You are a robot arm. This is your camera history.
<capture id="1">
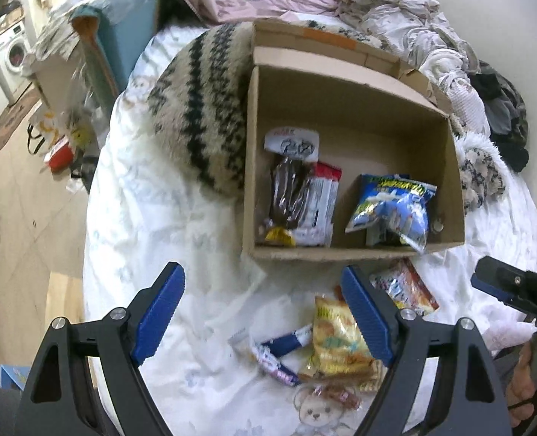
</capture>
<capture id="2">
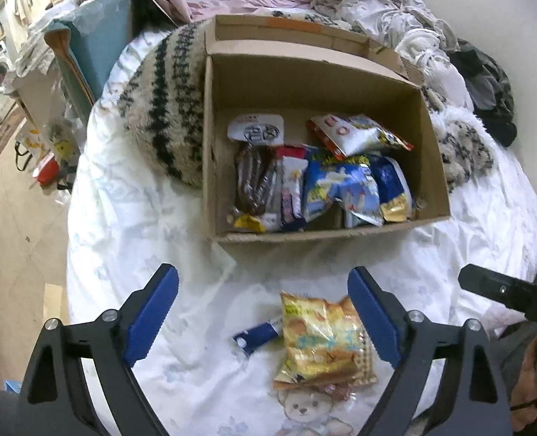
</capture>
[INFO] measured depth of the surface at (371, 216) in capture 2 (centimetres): 24
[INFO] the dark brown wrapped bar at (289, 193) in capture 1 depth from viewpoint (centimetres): 26
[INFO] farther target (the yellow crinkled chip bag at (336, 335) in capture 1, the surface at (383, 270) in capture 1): surface at (383, 270) in capture 1
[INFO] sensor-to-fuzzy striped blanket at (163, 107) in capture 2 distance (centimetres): 24
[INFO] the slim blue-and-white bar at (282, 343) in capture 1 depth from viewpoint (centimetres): 21
